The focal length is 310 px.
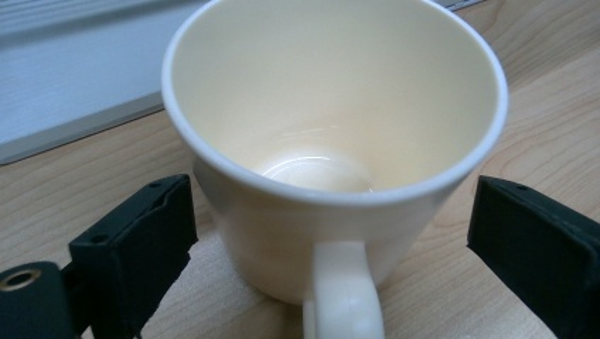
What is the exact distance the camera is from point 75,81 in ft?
0.576

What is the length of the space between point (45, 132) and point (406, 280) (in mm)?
191

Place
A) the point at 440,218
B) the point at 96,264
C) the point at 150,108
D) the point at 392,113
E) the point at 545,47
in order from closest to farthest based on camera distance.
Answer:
the point at 96,264 < the point at 392,113 < the point at 440,218 < the point at 150,108 < the point at 545,47

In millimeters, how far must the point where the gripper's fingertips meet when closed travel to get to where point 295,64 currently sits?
48

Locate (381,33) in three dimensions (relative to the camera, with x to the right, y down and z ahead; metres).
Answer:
(0.027, -0.045, 0.101)

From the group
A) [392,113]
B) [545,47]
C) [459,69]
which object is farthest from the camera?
[545,47]

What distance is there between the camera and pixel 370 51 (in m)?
0.107

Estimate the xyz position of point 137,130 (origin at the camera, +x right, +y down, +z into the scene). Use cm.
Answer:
(-9.4, -2.3, 17.7)

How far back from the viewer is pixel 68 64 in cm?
18.3

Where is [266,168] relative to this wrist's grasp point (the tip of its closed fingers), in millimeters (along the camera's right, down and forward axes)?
(-26, -8, 37)

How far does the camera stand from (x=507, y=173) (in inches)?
6.66

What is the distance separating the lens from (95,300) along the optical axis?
2.44 inches

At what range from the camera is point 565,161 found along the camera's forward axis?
6.91 inches

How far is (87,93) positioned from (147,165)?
56 mm

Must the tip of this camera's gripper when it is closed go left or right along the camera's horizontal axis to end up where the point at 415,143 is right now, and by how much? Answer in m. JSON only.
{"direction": "right", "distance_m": 0.030}

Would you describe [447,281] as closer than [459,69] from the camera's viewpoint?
No

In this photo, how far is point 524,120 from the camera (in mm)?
193

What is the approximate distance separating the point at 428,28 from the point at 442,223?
0.096 m

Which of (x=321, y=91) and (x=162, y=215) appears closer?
(x=162, y=215)

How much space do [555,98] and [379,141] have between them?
0.162 meters

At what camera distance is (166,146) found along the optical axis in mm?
171

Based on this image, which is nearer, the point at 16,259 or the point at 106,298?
the point at 106,298

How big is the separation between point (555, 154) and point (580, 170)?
0.014 metres

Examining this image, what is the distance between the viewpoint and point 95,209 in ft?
0.487

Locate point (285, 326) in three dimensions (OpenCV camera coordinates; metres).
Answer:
(-0.006, 0.064, 0.123)

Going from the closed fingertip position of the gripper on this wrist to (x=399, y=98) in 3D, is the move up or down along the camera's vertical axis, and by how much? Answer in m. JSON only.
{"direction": "up", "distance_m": 0.033}
